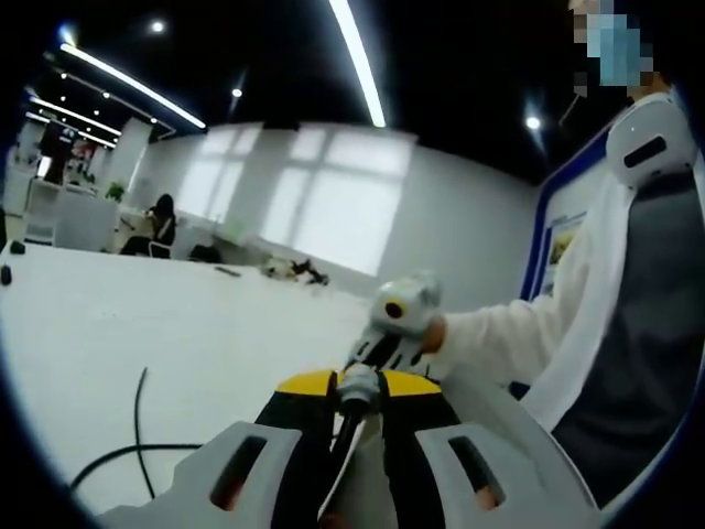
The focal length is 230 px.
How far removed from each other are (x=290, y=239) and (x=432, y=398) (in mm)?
2793

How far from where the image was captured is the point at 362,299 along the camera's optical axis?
79.20 inches

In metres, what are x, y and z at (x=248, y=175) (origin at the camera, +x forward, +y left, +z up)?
(2.896, 1.533, 1.295)

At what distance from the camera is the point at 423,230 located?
2.444 meters

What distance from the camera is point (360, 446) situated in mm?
321

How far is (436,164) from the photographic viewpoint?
8.005ft

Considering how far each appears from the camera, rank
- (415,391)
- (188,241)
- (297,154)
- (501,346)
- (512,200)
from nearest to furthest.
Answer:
(415,391) < (501,346) < (188,241) < (512,200) < (297,154)

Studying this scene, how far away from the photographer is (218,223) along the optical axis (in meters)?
2.939

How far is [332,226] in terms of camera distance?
263.3cm

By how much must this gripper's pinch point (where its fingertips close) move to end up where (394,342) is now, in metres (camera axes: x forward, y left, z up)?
(0.184, -0.049, -0.043)

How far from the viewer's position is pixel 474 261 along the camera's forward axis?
7.630ft

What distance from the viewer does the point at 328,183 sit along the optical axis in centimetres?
266.6

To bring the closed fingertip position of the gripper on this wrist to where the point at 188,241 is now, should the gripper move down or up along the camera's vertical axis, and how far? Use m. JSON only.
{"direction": "up", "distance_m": 0.251}

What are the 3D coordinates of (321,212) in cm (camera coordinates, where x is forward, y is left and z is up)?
(266.5, 41.0, 64.0)

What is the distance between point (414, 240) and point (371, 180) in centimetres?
86.0

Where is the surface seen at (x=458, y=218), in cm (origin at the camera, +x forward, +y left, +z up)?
(237.6, -113.7, 53.2)

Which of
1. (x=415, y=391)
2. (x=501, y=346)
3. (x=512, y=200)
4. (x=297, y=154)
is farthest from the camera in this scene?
(x=297, y=154)

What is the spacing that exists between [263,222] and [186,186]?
1.997m

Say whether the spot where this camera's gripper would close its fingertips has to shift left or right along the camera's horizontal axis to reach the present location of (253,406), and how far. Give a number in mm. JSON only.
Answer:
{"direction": "left", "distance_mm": 190}

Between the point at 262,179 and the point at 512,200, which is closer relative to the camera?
the point at 512,200

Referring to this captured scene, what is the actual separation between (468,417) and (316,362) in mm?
484

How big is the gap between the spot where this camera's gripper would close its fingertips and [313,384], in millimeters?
33

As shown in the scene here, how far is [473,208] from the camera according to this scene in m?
2.347

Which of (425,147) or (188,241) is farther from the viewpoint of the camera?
(425,147)

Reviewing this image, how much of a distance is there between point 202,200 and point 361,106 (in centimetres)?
277.7

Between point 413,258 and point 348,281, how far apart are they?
2.476 feet
